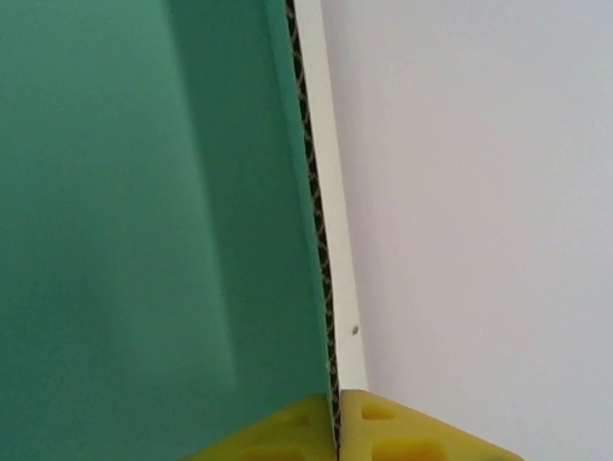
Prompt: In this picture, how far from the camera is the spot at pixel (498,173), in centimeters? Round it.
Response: 35

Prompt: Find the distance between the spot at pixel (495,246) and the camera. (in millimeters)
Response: 363

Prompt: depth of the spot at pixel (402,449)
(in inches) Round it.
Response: 3

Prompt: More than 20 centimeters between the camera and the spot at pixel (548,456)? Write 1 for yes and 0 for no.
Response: 1

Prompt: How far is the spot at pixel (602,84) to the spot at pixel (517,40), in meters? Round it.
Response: 0.07

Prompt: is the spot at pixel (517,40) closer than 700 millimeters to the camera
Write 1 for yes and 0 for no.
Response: 1

